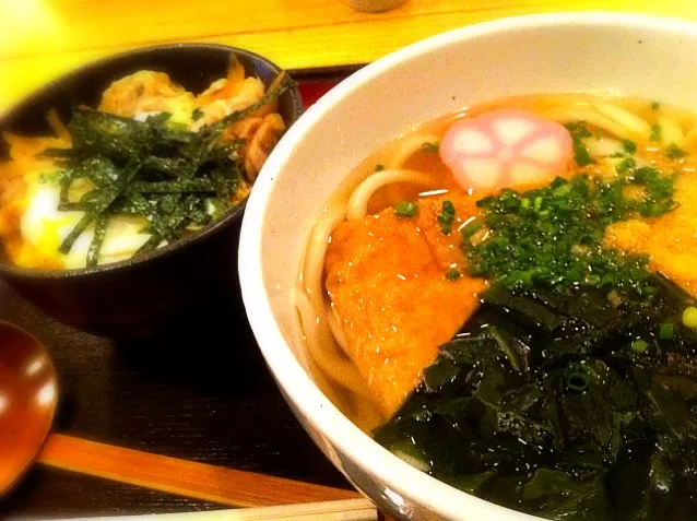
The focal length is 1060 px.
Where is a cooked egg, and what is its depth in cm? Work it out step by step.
Position in the image: (63, 223)
Edges: (22, 215), (140, 247)
Apparent span = √((140 − 22)² + (247 − 215)²) = 122 px
Real span ≈ 3.9 cm
Distance from the camera = focal length × real span / apparent span = 1060 × 3.9 / 122 = 33.9 cm
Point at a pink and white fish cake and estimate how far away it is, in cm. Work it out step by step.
Position in the image: (506, 150)
Edges: (440, 152), (573, 146)
Apparent span = √((573 − 440)² + (152 − 146)²) = 133 px
Real span ≈ 4.2 cm
Distance from the camera = focal length × real span / apparent span = 1060 × 4.2 / 133 = 33.5 cm
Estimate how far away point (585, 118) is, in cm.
34.5
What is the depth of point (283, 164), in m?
0.291
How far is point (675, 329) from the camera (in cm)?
28.5
